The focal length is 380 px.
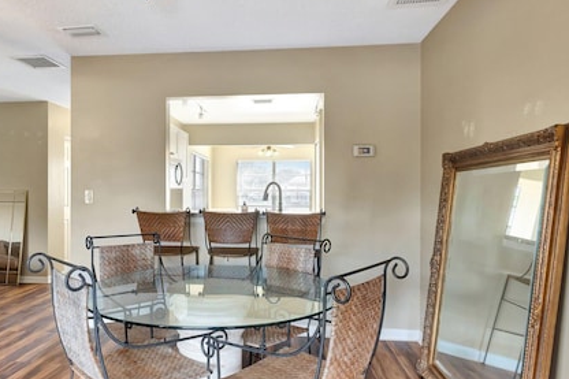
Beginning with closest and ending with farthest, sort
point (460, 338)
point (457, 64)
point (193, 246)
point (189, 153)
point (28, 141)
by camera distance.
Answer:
point (460, 338), point (457, 64), point (193, 246), point (28, 141), point (189, 153)

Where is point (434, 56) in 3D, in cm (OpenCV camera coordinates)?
(110, -99, 302)

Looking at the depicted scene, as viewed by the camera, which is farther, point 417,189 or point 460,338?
point 417,189

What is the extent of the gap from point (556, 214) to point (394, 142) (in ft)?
5.94

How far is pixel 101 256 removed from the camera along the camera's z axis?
7.49 feet

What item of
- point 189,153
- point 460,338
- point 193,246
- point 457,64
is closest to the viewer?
point 460,338

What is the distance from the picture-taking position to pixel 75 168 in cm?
334

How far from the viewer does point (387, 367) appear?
2.74 meters

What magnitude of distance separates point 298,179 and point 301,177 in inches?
3.2

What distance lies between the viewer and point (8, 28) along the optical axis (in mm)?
2703

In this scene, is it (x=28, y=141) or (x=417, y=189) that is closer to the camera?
(x=417, y=189)

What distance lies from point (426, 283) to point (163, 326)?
2391 mm

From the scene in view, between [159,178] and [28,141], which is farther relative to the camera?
[28,141]

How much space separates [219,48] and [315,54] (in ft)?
2.70

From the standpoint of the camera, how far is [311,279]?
7.48 ft

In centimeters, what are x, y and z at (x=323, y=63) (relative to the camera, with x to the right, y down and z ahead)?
(31, -107, 334)

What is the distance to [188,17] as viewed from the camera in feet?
8.75

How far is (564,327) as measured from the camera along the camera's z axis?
1.61 meters

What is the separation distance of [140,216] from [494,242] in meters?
2.37

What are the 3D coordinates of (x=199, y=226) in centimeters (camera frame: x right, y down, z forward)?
(-78, 33, 340)

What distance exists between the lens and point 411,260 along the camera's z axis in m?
3.35

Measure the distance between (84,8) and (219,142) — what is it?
14.2 feet

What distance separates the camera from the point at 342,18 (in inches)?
111
